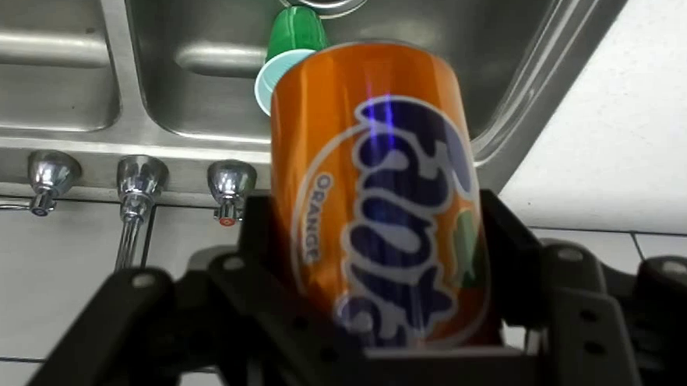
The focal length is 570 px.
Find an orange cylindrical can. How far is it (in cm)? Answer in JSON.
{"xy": [378, 232], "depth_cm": 12.8}
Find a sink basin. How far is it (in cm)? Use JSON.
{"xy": [0, 23], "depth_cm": 65.2}
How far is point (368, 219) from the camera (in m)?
0.129
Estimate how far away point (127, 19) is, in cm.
49.5
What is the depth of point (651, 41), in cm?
49.0
